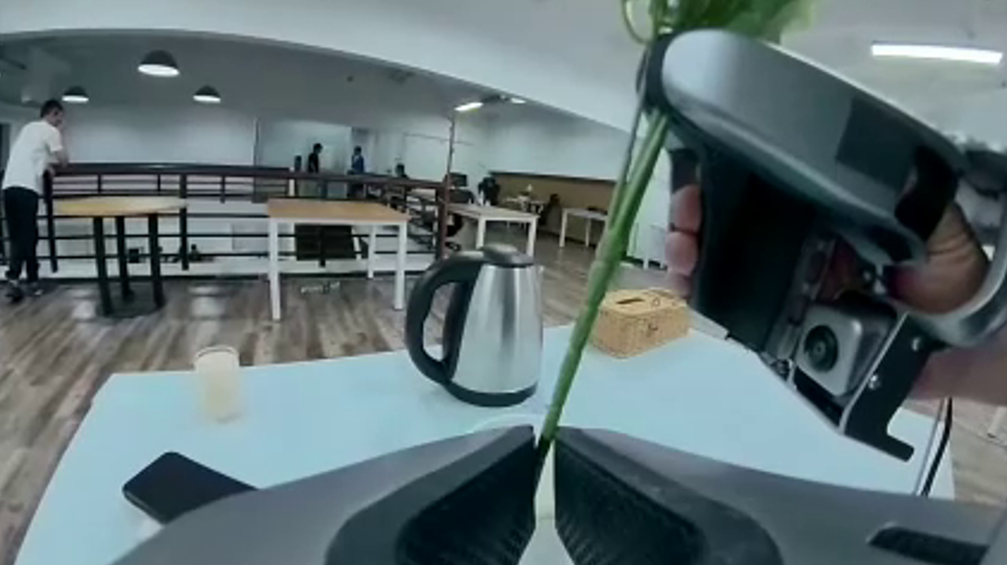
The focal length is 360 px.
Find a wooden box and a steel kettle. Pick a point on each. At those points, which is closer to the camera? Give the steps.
Wooden box: pixel (639, 322), depth: about 70.3 cm
Steel kettle: pixel (486, 326), depth: about 48.2 cm
Compare the depths: 48.2 < 70.3
Closer to the camera: steel kettle
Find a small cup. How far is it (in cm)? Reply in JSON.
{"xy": [216, 379], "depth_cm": 32.8}
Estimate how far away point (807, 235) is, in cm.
11.1
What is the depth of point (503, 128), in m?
5.192
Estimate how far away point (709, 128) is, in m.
0.080
